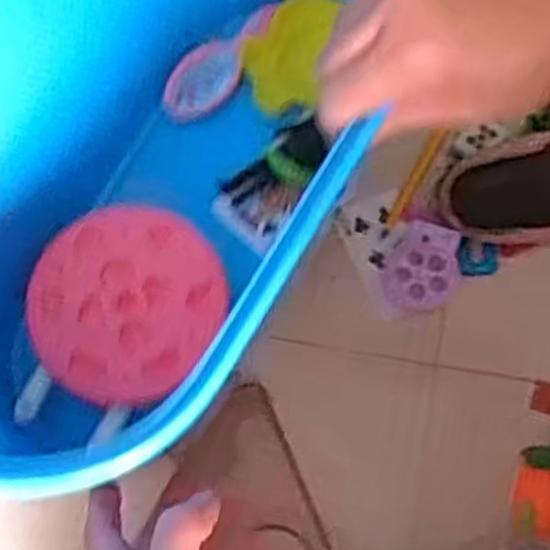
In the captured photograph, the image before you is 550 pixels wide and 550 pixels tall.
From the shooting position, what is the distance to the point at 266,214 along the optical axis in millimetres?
582

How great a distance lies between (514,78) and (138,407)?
276 mm

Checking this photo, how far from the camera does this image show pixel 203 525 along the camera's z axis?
0.380m

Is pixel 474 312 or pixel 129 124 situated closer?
pixel 129 124

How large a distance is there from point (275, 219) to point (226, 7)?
14.0 cm

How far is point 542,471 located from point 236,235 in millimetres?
273

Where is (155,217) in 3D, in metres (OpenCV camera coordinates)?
(-0.074, -0.034, 0.546)

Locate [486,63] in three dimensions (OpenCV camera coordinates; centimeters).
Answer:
(8.0, -7.9, 36.0)

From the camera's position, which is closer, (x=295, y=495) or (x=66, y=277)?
(x=66, y=277)

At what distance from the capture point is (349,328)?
26.05 inches

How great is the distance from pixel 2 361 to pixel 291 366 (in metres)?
0.221

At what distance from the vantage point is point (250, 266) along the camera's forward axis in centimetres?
58.5

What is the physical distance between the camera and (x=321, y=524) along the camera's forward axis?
2.023 feet

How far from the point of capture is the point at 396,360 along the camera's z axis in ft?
2.165

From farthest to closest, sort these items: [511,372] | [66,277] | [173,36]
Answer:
[511,372], [173,36], [66,277]

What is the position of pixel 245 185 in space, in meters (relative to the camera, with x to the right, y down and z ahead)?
(-0.020, -0.057, 0.581)

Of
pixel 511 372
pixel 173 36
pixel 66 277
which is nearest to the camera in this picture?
pixel 66 277

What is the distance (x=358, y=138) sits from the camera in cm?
38.2

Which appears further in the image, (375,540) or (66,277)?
(375,540)

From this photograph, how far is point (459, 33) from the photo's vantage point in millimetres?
352

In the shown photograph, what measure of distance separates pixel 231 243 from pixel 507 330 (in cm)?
22.9

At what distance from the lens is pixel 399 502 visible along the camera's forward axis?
63.1 centimetres

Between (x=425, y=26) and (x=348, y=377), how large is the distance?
345 mm
